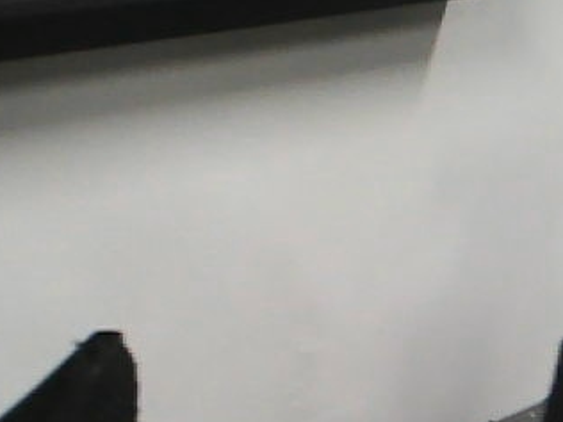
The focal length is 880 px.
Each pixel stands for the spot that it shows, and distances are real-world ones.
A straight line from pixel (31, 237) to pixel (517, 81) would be 29 cm long.
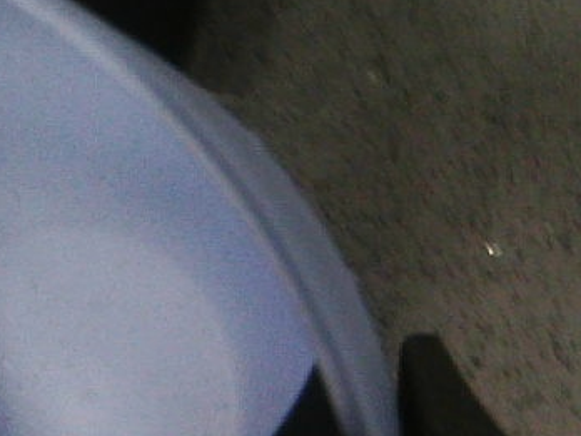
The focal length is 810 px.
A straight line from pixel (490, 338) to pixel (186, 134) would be 17 cm long.
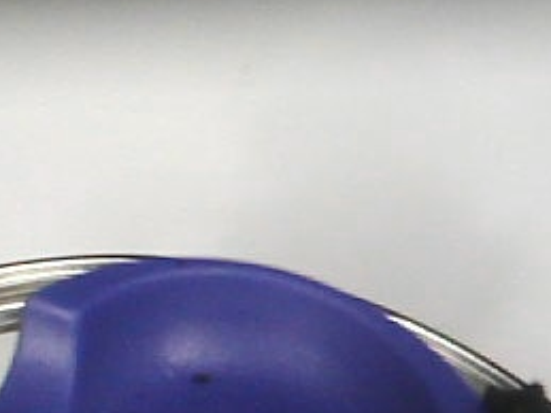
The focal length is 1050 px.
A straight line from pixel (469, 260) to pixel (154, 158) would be 14 cm long.
